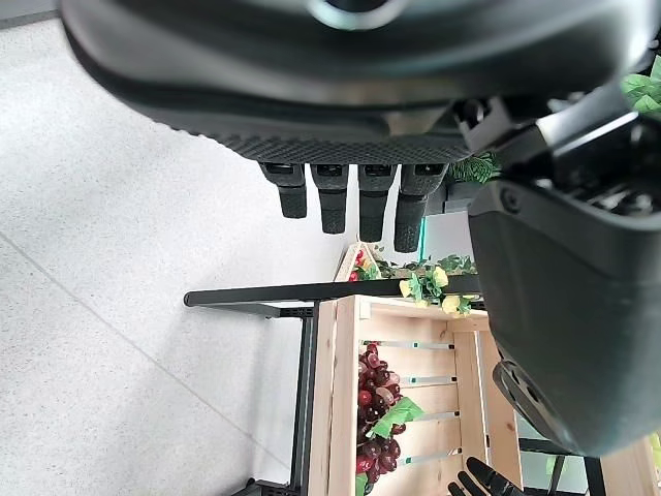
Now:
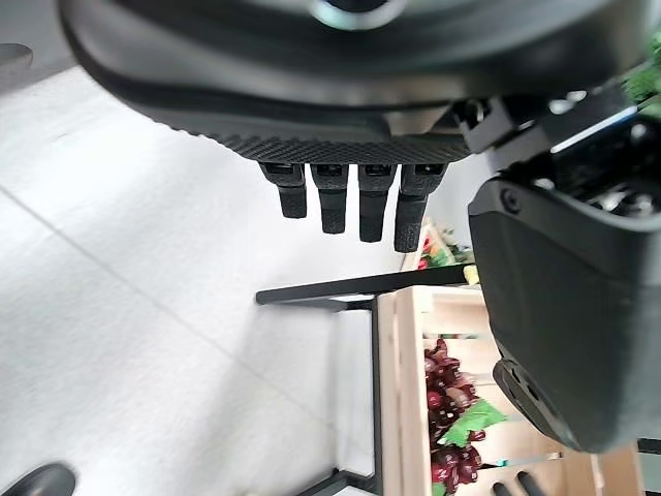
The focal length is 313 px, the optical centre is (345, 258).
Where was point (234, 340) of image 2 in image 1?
[158, 343]
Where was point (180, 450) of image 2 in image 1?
[84, 459]
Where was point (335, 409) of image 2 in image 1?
[255, 419]
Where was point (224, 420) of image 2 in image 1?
[137, 428]
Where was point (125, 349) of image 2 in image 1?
[31, 345]
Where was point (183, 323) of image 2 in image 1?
[101, 321]
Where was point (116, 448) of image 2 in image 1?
[11, 455]
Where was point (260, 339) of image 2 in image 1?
[186, 343]
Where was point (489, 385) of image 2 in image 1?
[404, 392]
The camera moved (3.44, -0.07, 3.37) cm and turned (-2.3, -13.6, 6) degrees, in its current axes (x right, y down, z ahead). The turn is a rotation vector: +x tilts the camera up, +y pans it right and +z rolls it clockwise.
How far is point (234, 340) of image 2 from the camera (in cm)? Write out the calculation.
Match in image 1: (158, 343)
Lens distortion: small
Corrected for the turn = (158, 343) rotated by (2.3, 13.6, -6) degrees = (257, 335)
Shift in x = 257 - 234 = 23 px
Pixels from centre = 257 - 345 = -88 px
Depth = (focal length × move right - pixels from centre × move ahead) / shift = (313 × 3.44 - (-88) × 3.37) / 23 = (1076.72 - (-296.56)) / 23 = 1373.28 / 23 = 59.7 cm
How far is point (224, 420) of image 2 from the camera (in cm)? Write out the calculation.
Match in image 1: (137, 428)
Lens distortion: small
Corrected for the turn = (137, 428) rotated by (2.3, 13.6, -6) degrees = (249, 409)
Shift in x = 249 - 224 = 25 px
Pixels from centre = 249 - 345 = -96 px
Depth = (focal length × move right - pixels from centre × move ahead) / shift = (313 × 3.44 - (-96) × 3.37) / 25 = (1076.72 - (-323.52)) / 25 = 1400.24 / 25 = 56.0 cm
